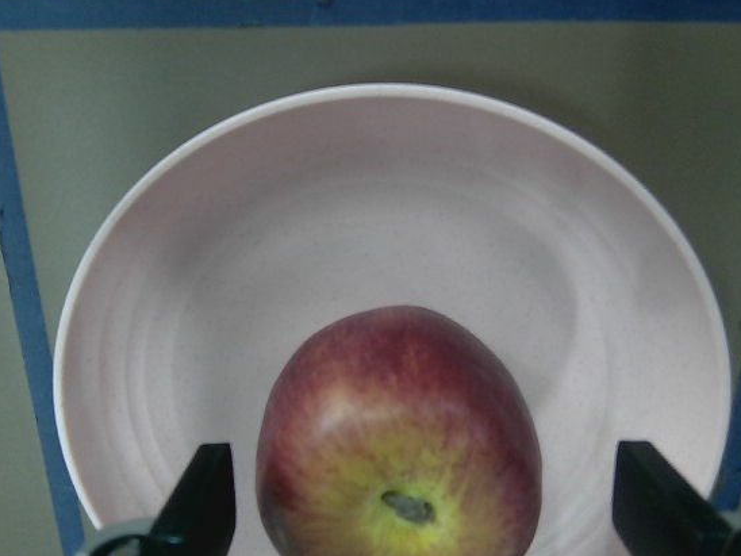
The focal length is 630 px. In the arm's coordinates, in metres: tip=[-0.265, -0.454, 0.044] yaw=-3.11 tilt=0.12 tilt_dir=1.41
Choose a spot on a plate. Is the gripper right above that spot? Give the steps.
Plate: pixel (340, 215)
Where the gripper would land: (421, 461)
Gap right in the image ≈ -0.022 m
Gap up in the image ≈ 0.054 m
Image right, in the arm's axes = (cos(yaw), sin(yaw)) = (cos(-3.11), sin(-3.11)) = (-1.000, -0.032)
Image up, in the arm's axes = (-sin(yaw), cos(yaw)) = (0.032, -1.000)
Move = gap right · image right + gap up · image up = -0.022 · (-1.000, -0.032) + 0.054 · (0.032, -1.000) = (0.024, -0.053) m
Goal = tip + move = (-0.265, -0.454) + (0.024, -0.053) = (-0.241, -0.507) m
Length of the move = √(0.024² + (-0.053)²) = 0.058 m
Lined up (within 0.02 m)? 0.058 ≥ 0.02, so no
